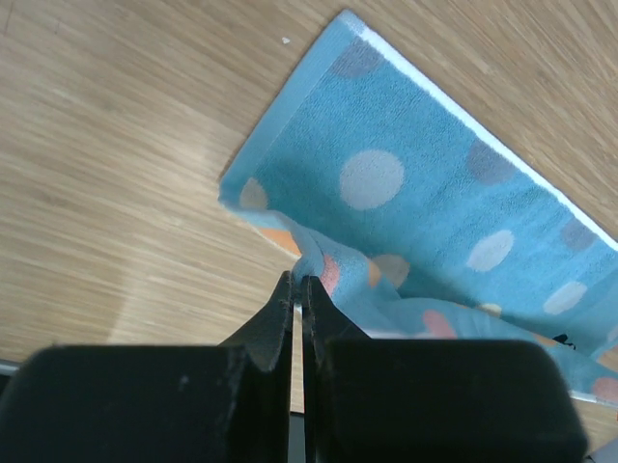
Query: Pixel 255,96 vs the towel at 435,212: is the first one nearer the camera?
Result: Yes.
Query: Pixel 569,113 vs pixel 519,226: is the first one nearer the camera?
Result: Yes.
Query: Pixel 239,250 vs pixel 126,87: is the first one nearer the camera?
Result: No.
Query: Pixel 231,154 vs pixel 326,25: is the first one nearer the camera?
Result: No.
